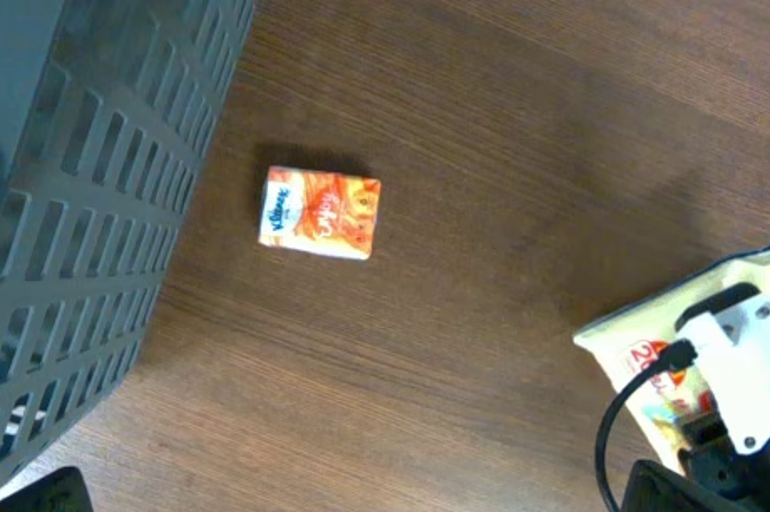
Prompt: Does the small orange box at [320, 206] measure wider than 11 centimetres across?
Response: Nope.

Prompt: Distance of the small orange box at [320, 206] from the lens in centimeters? Digits only.
Response: 35.7

